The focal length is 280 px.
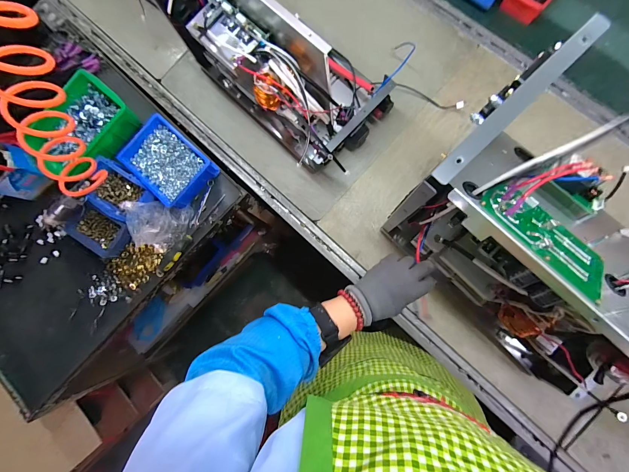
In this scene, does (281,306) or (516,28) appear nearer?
(281,306)

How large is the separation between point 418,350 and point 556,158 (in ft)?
1.590

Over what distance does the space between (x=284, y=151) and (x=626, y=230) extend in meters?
0.650

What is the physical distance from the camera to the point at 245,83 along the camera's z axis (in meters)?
0.666

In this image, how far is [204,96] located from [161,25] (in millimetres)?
233

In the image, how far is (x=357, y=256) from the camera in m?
0.671

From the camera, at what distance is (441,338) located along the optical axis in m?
0.634

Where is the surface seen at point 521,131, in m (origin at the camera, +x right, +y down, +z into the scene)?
(0.491, -0.247, 0.669)

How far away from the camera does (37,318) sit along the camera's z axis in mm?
759

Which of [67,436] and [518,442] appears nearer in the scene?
[518,442]

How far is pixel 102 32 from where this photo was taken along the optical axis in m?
0.808

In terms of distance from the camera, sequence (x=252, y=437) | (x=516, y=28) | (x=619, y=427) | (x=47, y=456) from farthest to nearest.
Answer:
(x=47, y=456)
(x=516, y=28)
(x=619, y=427)
(x=252, y=437)

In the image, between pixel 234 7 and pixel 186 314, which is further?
pixel 186 314

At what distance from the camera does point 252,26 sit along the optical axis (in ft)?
1.828

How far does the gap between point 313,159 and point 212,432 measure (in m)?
0.504

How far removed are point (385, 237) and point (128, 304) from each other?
2.102ft

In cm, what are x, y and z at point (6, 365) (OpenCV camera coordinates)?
(-80.0, 33.7, 73.3)

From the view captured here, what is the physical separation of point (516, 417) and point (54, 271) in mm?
1169

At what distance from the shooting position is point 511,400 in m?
0.607

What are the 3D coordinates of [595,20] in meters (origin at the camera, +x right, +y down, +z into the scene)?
(0.288, -0.220, 0.289)

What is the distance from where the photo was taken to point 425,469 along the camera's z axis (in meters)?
0.186

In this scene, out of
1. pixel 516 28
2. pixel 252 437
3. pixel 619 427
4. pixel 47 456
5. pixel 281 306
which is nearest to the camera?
pixel 252 437

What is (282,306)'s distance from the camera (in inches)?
15.78
